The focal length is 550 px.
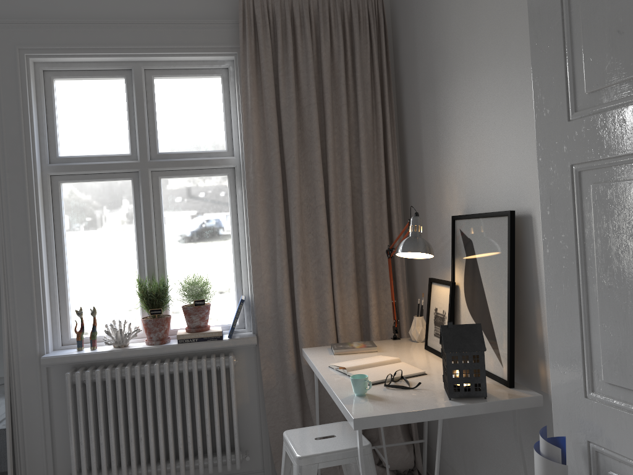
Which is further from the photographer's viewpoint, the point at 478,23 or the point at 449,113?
the point at 449,113

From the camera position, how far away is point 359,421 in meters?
1.69

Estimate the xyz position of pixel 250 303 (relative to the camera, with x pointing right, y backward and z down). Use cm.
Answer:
(-36, -301, 38)

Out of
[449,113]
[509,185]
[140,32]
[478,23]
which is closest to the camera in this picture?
[509,185]

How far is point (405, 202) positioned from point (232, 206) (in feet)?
3.22

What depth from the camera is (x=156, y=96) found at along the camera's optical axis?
3.04m

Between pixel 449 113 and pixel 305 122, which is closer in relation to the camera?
pixel 449 113

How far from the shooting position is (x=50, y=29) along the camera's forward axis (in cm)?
281

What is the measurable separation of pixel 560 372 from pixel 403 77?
77.6 inches

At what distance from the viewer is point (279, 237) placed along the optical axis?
290 cm

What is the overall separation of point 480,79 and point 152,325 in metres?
1.98

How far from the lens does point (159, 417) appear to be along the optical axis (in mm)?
2796

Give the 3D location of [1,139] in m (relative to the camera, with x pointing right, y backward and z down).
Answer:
(-1.59, -2.77, -0.49)

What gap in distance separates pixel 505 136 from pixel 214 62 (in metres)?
1.75

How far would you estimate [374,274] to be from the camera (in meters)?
2.94

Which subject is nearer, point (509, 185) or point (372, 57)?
point (509, 185)

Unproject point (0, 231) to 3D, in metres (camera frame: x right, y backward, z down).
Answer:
(-1.60, -2.77, -0.02)

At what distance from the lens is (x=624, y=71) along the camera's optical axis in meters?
1.25

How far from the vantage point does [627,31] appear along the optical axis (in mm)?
1237

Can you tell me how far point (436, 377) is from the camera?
82.1 inches

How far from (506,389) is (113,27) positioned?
8.38 ft

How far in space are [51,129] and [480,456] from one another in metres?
2.67

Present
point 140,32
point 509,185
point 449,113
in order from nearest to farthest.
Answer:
point 509,185, point 449,113, point 140,32
